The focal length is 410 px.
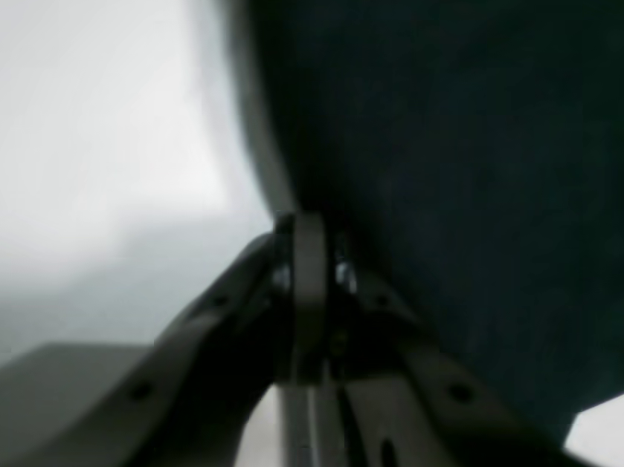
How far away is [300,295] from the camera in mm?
96

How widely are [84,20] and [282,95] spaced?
0.061m

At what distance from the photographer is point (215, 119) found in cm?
12.4

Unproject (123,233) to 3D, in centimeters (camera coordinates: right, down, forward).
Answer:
(-5.6, 0.0, 11.9)

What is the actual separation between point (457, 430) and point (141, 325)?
3.82 inches

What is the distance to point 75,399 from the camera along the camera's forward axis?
0.117 meters

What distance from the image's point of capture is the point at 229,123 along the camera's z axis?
0.412 feet

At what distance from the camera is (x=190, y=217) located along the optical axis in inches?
4.87

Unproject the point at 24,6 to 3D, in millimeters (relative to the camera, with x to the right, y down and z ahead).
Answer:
(-81, -64, 113)

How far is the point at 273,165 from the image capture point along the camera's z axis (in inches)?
5.00

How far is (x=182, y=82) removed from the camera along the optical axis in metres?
0.122

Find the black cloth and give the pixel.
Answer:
[526, 159]

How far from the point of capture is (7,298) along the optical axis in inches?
4.44

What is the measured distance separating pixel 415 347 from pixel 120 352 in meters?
0.091

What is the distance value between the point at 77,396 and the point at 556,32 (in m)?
0.198
